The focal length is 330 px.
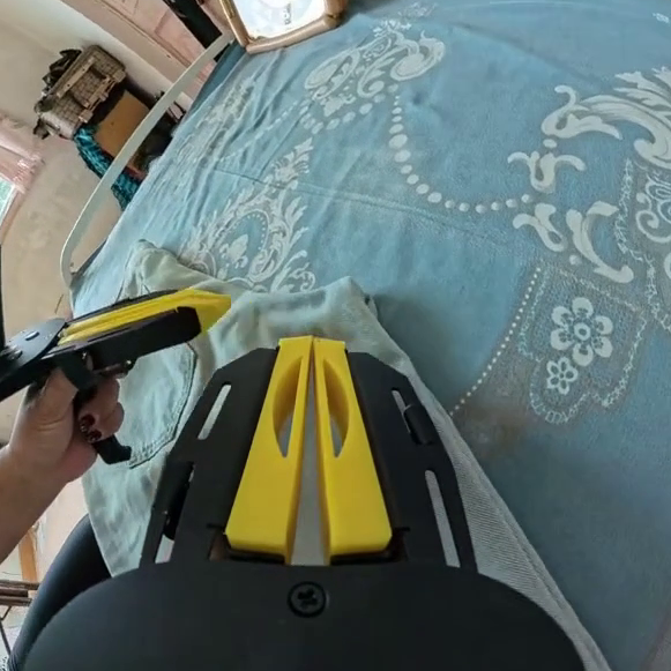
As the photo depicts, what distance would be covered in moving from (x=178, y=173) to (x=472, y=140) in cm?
60.8

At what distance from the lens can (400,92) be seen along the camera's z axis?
0.313 m

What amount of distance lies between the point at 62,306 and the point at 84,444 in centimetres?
329.9

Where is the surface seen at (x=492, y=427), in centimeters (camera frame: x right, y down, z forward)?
(8.9, 5.1, 16.8)

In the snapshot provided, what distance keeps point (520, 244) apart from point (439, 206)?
0.072 metres

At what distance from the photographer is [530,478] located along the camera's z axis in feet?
0.480

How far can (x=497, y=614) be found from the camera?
40 millimetres

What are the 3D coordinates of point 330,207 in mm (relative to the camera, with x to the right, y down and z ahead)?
(-3, -124, 302)

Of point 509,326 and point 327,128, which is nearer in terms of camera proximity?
point 509,326

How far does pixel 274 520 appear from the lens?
6.0 centimetres

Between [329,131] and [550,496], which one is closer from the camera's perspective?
[550,496]

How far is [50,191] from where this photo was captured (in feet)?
6.301

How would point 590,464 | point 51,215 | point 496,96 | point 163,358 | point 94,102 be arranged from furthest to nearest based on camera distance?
point 51,215 > point 94,102 > point 163,358 > point 496,96 > point 590,464

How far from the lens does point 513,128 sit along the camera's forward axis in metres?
0.222

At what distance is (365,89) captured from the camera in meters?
0.350

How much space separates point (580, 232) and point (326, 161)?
26.4 cm

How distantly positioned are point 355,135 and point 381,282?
198mm

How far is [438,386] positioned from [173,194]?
2.023 feet

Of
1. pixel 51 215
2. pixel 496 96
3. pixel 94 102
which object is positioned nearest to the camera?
pixel 496 96

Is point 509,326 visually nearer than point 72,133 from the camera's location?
Yes

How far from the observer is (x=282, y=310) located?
252mm

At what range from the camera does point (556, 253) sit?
0.179 m

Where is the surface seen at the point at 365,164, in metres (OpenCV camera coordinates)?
(0.032, -0.168, 0.298)
